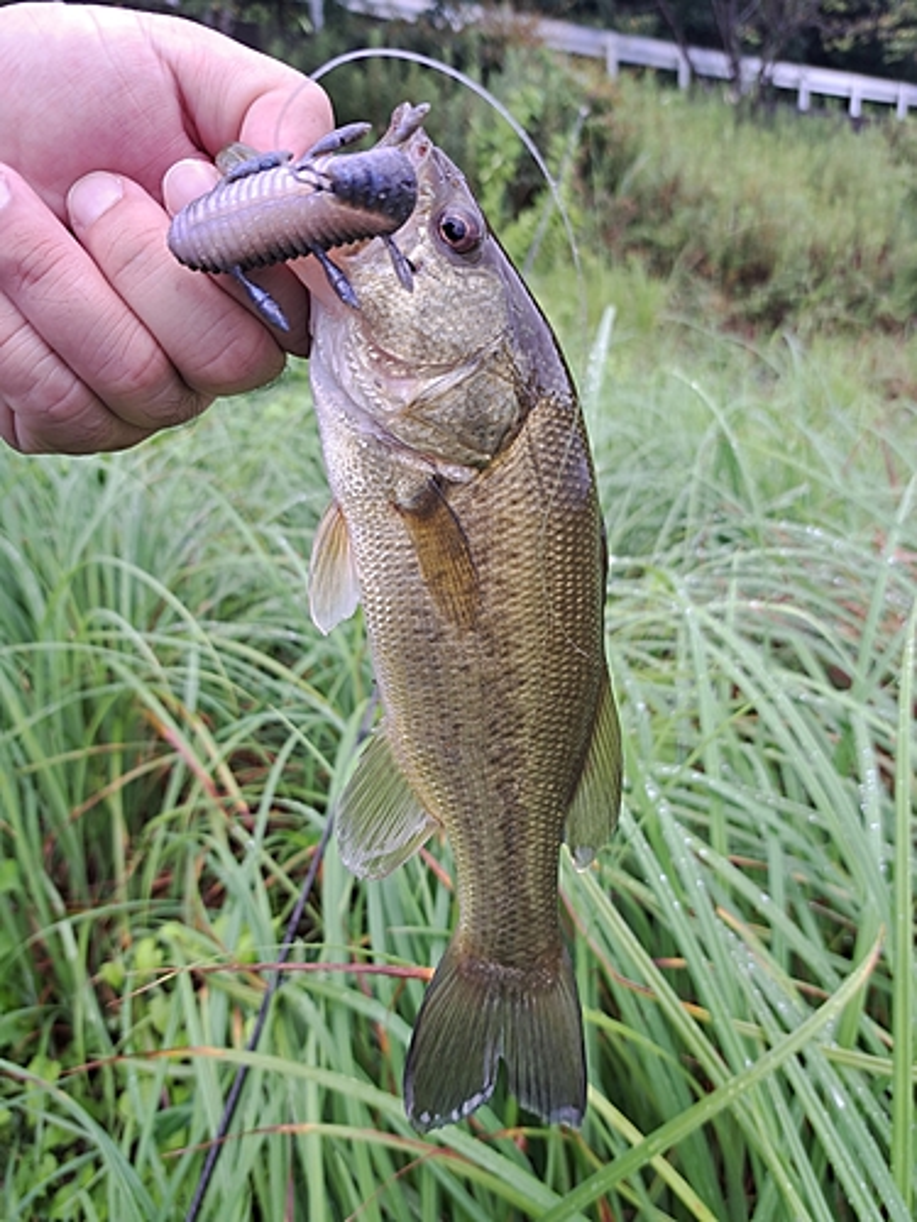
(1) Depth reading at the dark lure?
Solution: 12.8 in
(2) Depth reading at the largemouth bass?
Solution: 15.3 in
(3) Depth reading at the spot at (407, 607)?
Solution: 15.3 in
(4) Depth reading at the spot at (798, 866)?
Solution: 21.2 in
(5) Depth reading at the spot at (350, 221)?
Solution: 12.9 in
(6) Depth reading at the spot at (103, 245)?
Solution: 15.6 in
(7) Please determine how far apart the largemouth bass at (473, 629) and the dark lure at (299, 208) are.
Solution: 4.7 in
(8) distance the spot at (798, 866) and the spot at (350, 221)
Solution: 12.4 in
